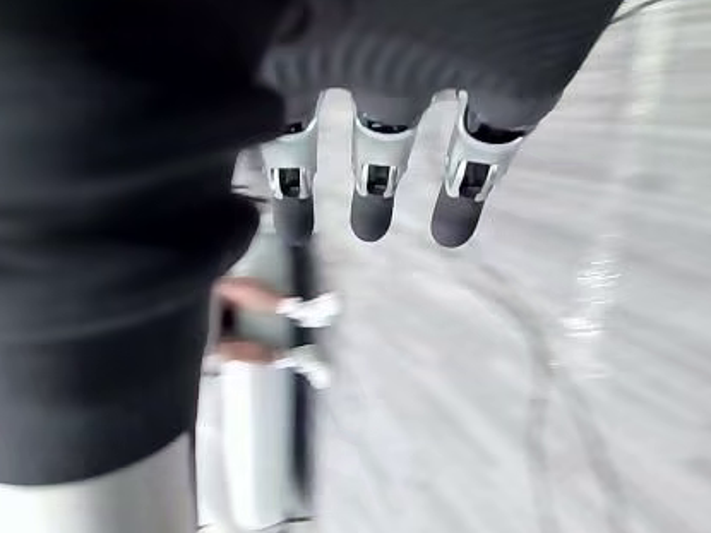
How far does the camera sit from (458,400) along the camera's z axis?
1129 millimetres

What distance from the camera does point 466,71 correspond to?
0.09 meters

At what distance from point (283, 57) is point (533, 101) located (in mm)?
45

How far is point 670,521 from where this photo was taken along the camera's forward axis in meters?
0.74

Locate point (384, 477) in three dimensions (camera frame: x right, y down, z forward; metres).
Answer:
(0.083, 0.585, 1.397)

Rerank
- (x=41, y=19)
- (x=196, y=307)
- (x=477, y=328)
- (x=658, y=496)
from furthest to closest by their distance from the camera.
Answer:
(x=477, y=328) > (x=658, y=496) > (x=196, y=307) > (x=41, y=19)

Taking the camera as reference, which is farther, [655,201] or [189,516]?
[655,201]

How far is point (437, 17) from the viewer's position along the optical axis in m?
0.08

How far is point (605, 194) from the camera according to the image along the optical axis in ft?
2.74

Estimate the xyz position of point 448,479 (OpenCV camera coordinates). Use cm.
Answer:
(21.0, 48.2, 115.7)

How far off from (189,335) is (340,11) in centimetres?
5.0

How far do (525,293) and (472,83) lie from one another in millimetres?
921

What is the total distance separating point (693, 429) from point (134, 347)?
831 mm

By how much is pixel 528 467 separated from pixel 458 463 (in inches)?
7.98

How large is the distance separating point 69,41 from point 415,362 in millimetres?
1258

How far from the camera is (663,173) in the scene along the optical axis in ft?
2.50

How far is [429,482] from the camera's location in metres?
1.22

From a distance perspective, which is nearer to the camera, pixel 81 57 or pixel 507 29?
pixel 81 57

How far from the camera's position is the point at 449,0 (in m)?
0.08

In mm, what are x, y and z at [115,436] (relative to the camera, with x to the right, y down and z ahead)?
(-35, 25, 70)

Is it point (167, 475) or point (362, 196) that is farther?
point (362, 196)

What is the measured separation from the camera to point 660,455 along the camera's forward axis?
2.470 ft

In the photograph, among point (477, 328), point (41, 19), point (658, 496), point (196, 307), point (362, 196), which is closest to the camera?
point (41, 19)
